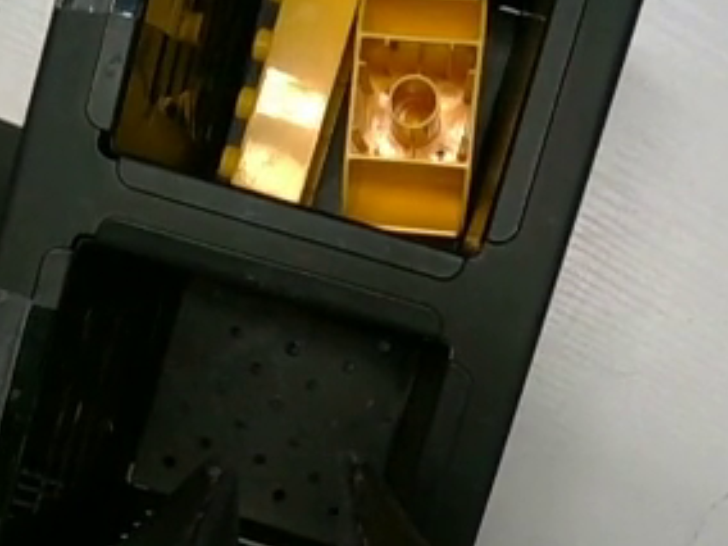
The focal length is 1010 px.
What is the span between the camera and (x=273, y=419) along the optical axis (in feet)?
0.98

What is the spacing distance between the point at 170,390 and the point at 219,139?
80mm

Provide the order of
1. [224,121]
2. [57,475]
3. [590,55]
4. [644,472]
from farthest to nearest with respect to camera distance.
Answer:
[644,472], [224,121], [57,475], [590,55]

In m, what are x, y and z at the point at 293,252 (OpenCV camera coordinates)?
(-0.014, -0.004, 0.192)

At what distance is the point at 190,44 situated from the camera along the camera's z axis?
0.757ft

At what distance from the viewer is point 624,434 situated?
0.32 meters

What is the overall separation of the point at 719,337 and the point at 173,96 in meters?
0.19

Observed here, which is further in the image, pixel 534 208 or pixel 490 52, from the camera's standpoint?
pixel 490 52

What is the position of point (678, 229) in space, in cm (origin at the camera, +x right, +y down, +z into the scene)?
(9.8, -1.3, 32.0)

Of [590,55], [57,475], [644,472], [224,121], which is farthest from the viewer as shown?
[644,472]

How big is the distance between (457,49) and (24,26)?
0.15 meters

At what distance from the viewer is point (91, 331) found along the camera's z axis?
21.6 centimetres

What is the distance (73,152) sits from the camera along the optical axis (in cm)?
19.4

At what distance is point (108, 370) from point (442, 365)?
0.288 ft

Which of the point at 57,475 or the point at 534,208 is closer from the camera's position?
the point at 534,208

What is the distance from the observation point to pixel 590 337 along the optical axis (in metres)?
0.32

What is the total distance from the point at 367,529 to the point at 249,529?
0.608 ft

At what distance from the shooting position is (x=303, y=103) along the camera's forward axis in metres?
0.26

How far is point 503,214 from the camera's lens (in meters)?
0.19

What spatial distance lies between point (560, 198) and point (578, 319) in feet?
0.45

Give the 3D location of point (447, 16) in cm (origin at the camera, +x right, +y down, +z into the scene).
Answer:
(2.1, -6.5, 26.4)

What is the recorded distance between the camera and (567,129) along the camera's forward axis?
0.19 m

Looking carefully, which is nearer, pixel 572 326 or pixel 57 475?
pixel 57 475
